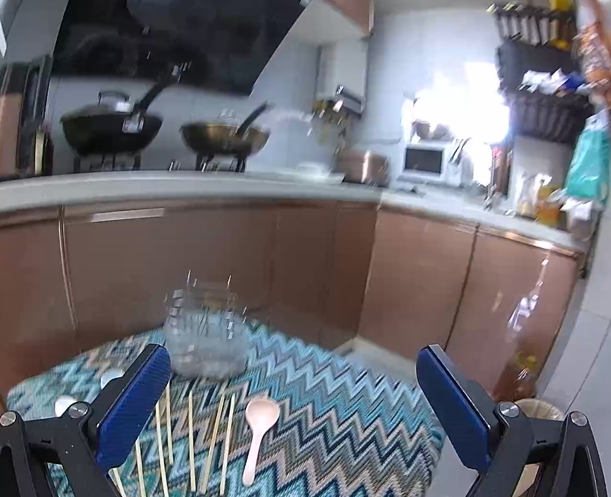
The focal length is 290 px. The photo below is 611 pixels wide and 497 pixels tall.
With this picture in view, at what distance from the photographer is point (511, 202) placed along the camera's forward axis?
1.307m

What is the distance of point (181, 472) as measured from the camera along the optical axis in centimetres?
26.2

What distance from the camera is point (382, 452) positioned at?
33.4 centimetres

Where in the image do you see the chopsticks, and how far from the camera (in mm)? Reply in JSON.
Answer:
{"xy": [191, 440], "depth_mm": 316}

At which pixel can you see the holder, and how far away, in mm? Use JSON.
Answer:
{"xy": [205, 337], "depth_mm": 442}

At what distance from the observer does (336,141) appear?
1.832m

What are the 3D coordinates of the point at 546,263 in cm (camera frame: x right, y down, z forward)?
(88.7, 4.1, 80.8)

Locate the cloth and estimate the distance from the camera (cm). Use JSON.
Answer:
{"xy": [346, 465], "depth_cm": 31.1}

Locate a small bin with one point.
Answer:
[532,413]

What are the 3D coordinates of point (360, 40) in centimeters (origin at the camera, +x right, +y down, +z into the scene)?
(37.2, -137.1, 155.4)

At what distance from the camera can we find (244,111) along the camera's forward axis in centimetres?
129.1

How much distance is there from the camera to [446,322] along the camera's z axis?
43.18 inches

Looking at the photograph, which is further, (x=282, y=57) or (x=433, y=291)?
(x=282, y=57)

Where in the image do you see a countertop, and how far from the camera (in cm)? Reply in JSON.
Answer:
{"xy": [155, 188], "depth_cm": 53.9}

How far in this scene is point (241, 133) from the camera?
84.3 centimetres

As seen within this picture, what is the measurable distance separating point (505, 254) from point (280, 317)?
86.1 centimetres

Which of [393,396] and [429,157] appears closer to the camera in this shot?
[393,396]

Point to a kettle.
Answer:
[5,121]

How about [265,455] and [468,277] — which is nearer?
[265,455]

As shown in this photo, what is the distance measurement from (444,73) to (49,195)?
6.461 ft

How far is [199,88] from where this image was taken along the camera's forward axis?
1.053 meters

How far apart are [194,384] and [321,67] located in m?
1.728

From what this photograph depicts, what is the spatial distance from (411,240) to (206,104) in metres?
1.063
